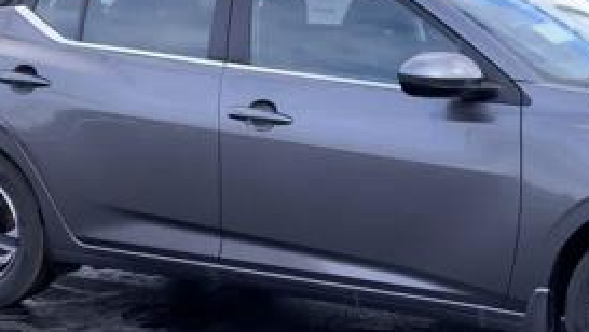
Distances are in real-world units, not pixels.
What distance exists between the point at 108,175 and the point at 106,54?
1.59 feet

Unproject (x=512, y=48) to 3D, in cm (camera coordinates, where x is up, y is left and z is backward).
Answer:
(42, -77, -466)

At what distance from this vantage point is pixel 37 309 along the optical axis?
5.91m

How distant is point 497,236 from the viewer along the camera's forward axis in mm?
4489

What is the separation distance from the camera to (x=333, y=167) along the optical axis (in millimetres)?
4757

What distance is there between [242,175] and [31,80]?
1.06 metres

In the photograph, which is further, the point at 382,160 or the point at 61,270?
the point at 61,270

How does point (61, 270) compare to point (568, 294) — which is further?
point (61, 270)

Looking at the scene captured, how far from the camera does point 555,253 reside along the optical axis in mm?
4399

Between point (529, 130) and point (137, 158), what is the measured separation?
159 cm

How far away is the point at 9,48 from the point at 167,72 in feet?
2.58

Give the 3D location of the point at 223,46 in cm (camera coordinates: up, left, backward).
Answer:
(45, 27, -511)

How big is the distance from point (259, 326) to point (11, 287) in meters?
1.04

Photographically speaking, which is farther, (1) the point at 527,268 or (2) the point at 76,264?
(2) the point at 76,264

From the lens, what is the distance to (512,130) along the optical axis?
14.6 ft

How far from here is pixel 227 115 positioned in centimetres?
498

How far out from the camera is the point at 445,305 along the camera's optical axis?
4650 mm

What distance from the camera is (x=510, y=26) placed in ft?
15.8

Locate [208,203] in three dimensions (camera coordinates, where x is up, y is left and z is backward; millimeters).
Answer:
(-143, 324, -5081)

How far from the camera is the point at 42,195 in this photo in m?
5.48

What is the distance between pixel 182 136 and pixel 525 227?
1.40 m
